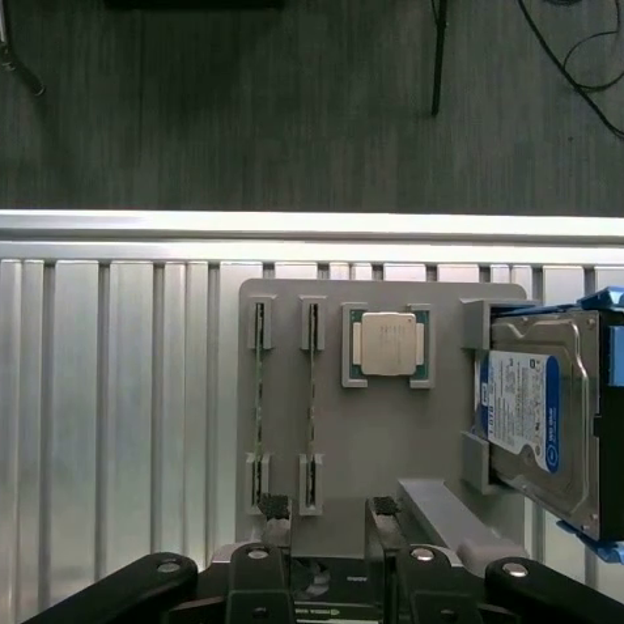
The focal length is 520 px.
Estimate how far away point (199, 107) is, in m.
1.22
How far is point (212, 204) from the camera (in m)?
1.21
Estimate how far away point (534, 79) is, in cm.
126.4
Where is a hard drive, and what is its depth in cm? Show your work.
Pixel: (561, 431)
Endpoints: (559, 312), (561, 518)
Size in pixels = √((561 - 559)² + (518 - 312)²) = 206 px
Real size ≈ 10.1 cm
Distance from the camera = focal length × real size / size in pixels = 520 × 10.1 / 206 = 25.5 cm
